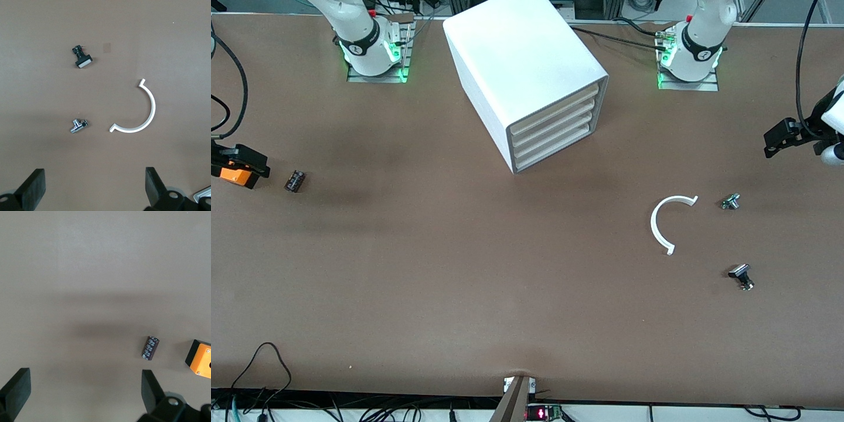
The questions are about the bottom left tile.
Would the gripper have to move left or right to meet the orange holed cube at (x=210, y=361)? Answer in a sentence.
In this image, the orange holed cube at (x=210, y=361) sits on the gripper's right.
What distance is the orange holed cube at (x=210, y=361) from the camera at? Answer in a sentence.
The z-distance from the camera to the orange holed cube at (x=210, y=361) is 484 millimeters.
